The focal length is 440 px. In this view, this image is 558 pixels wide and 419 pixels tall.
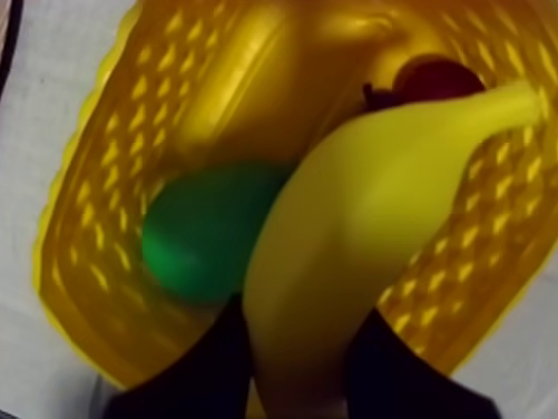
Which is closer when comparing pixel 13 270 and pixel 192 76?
pixel 192 76

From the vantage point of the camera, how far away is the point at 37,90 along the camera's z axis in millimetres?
215

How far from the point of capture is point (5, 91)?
0.704 feet

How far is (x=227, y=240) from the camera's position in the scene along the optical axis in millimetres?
187

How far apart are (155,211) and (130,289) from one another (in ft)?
0.127

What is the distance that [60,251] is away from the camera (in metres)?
0.151

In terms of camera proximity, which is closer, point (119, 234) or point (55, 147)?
point (119, 234)

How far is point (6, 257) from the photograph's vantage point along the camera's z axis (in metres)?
0.252

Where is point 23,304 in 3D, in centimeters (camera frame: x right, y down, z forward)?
(-18.2, 6.6, 26.4)

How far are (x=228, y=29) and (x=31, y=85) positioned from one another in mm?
122

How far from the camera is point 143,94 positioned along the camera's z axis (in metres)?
0.155

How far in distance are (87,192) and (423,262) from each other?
163 mm

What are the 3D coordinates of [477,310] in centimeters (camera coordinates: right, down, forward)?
(8.7, 4.5, 17.3)

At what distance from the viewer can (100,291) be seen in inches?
6.93

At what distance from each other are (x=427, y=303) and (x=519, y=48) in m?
0.128

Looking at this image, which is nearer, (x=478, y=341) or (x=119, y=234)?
(x=478, y=341)

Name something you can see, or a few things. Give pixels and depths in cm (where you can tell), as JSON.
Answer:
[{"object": "banana", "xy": [374, 213]}, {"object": "small red fruit", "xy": [436, 78], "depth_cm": 18.6}, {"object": "green toy fruit", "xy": [207, 229], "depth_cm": 18.8}, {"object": "yellow basket", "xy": [96, 189], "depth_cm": 16.4}]

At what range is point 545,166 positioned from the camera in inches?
6.51
